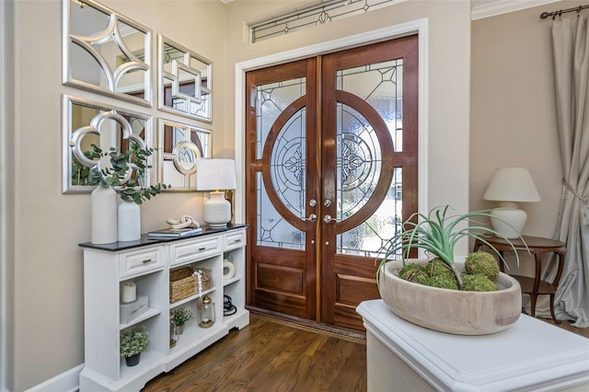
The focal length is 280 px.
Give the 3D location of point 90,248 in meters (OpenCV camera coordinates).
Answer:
(-1.24, 0.32, 1.72)

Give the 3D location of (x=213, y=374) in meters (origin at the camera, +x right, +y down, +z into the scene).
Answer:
(-0.55, 1.20, 1.92)

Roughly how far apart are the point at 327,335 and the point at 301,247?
79 cm

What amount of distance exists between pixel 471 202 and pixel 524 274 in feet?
2.73

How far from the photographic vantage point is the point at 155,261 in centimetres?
187

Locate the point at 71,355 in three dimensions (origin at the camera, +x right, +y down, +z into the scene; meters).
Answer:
(-1.39, 0.99, 1.77)

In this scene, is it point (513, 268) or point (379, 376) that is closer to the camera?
point (379, 376)

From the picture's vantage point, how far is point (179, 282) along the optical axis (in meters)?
2.10

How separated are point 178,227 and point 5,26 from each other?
1.50 m

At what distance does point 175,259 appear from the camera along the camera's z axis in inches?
78.6

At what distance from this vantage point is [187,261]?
2.09 m

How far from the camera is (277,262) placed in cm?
282

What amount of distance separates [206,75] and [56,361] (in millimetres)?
2494

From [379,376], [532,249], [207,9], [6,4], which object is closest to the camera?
[379,376]

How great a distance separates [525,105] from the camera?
2760 mm

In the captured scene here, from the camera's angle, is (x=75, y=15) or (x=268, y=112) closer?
(x=75, y=15)

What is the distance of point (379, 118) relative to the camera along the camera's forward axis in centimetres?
235

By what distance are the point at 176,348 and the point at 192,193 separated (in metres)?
1.26

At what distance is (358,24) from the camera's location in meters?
2.39

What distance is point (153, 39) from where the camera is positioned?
225 cm

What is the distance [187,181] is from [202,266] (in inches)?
29.7

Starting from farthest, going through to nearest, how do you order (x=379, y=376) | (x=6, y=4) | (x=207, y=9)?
(x=207, y=9), (x=6, y=4), (x=379, y=376)

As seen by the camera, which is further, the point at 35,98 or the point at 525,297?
the point at 525,297
